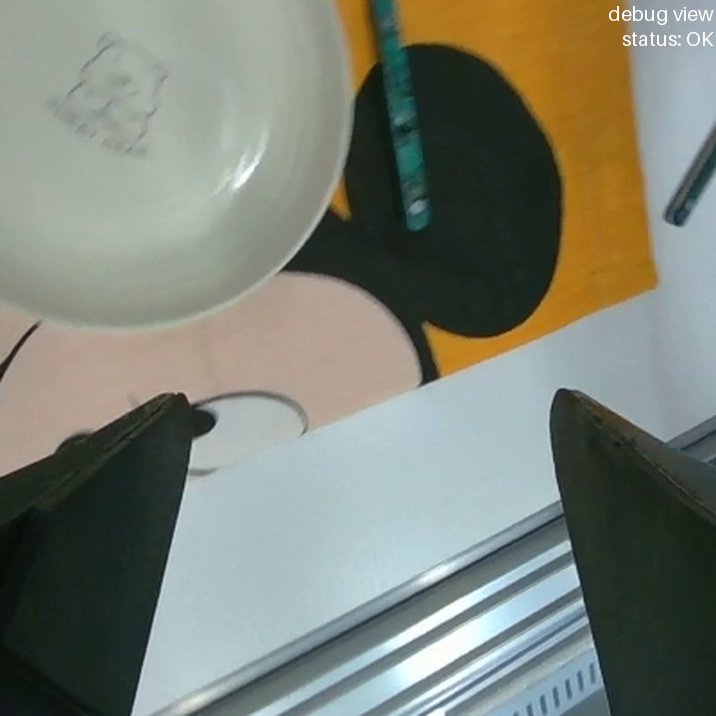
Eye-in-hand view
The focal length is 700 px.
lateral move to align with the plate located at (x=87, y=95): Left 4.7in
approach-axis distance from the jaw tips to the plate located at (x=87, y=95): 7.0in
